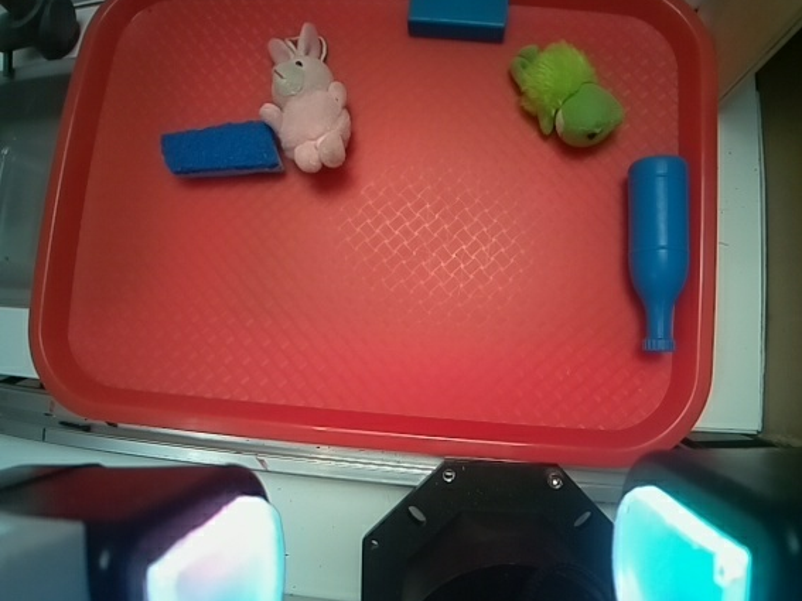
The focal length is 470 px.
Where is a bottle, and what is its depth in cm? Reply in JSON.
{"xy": [657, 243], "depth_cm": 25.2}
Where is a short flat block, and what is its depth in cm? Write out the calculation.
Location: (457, 12)
Opposite edges: (409, 8), (508, 16)
Span in pixels = √((508 − 409)² + (16 − 8)²) = 99 px
Real span ≈ 6.2 cm
Distance from the camera = focal length × real span / span in pixels = 470 × 6.2 / 99 = 29.4 cm
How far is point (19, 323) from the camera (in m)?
0.302
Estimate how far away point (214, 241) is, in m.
0.288
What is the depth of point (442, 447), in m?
0.260
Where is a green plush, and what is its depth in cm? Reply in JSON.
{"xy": [566, 103], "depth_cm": 26.4}
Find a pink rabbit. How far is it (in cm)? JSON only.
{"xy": [307, 103], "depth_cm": 26.5}
